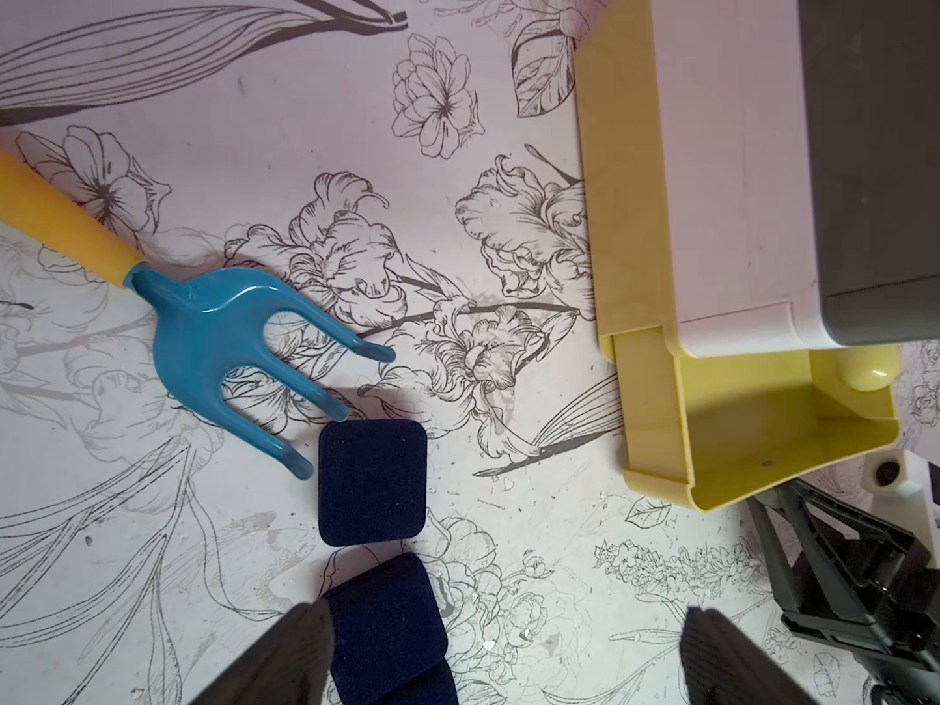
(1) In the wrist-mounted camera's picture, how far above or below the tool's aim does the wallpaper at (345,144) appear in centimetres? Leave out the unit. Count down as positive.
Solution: -8.8
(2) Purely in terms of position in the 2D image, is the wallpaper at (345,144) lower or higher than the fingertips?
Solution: higher
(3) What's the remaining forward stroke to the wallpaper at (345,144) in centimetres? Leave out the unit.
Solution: 20.6
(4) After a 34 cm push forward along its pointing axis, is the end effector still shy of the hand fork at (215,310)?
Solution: no
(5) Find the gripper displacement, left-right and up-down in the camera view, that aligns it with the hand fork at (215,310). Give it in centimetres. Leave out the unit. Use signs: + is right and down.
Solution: [-14.1, -2.2]
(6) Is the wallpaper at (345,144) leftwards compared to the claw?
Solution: yes
